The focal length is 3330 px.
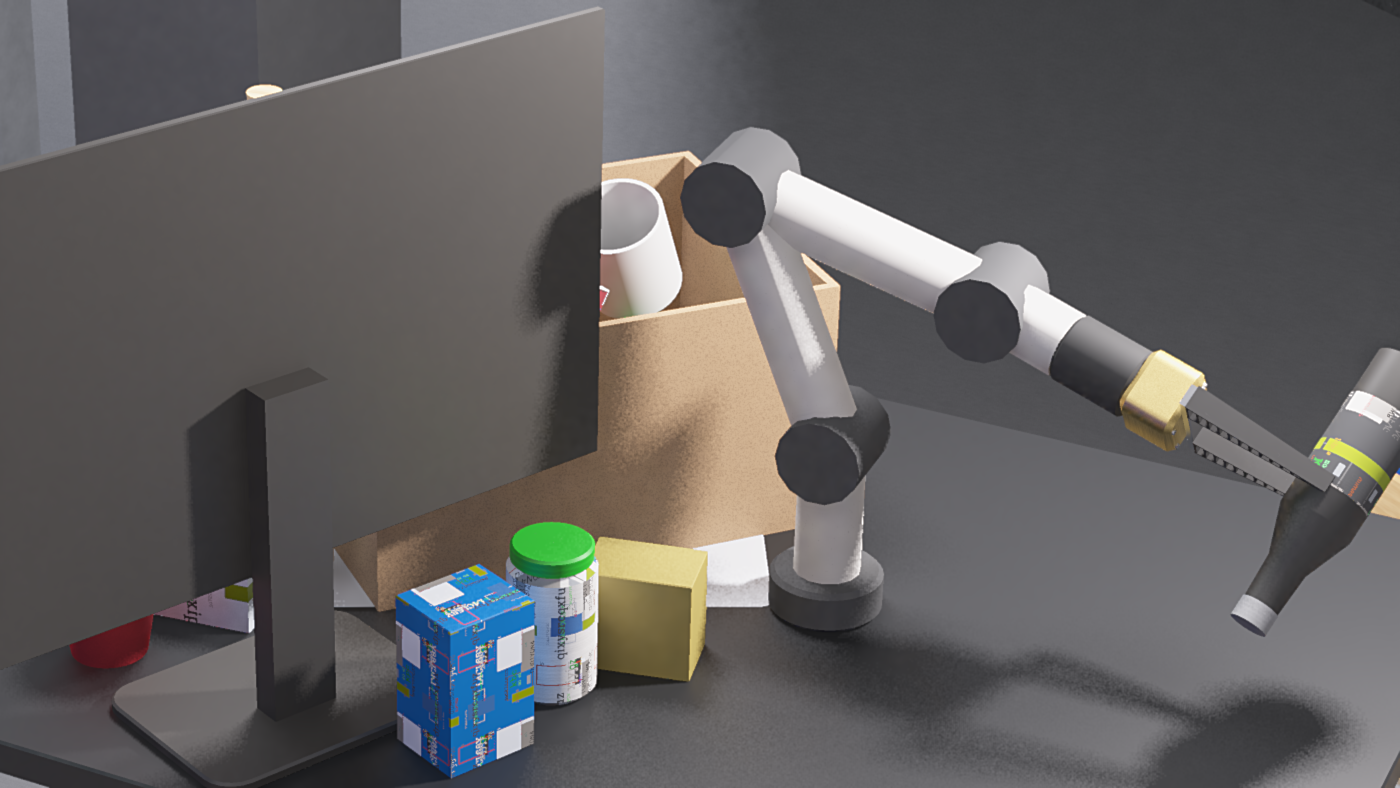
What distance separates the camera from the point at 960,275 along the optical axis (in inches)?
100.39

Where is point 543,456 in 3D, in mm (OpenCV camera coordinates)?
(-123, 49, 2613)

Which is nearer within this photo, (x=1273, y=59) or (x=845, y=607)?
(x=845, y=607)

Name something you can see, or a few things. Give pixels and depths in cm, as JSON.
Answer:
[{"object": "bottle", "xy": [1345, 502], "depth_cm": 244.4}]

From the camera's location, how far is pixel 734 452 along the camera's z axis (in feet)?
8.980

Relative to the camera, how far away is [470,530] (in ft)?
8.729

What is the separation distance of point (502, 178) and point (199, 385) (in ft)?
0.933

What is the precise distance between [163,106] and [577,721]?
1.677m

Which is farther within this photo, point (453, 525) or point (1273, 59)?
point (1273, 59)

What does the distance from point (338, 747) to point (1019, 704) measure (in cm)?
52.3

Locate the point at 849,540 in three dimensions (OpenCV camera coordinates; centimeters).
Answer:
(11.8, 11.6, 263.4)

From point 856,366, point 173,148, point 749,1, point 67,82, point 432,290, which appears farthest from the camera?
point 749,1

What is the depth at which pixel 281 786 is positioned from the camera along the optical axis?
95.75 inches

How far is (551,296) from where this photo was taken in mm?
2555

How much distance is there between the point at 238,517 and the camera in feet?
7.964

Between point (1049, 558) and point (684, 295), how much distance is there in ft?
1.453

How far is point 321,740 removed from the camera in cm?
247.0

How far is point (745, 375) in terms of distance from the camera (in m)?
2.708
